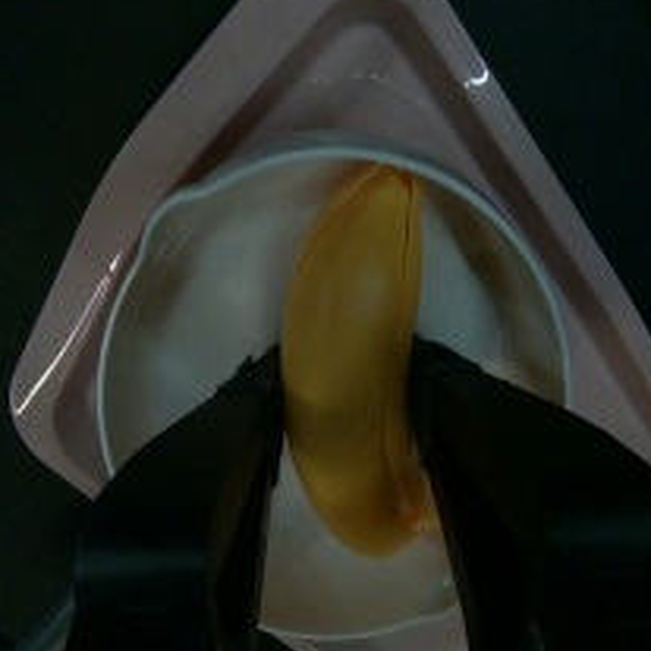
So is the white bowl at pixel (199,312) further from the camera than 300 mm, would you say? nope
camera to the surface at (86,1) distance pls 112 mm
Estimate depth: the surface at (366,621). 147 mm
I need the actual distance from the white bowl at pixel (199,312) to the surface at (309,95), not the on-screen one. 52 mm
If you measured straight from the surface at (366,621) to the surface at (624,262) with a ruler, what would you get? 108 mm
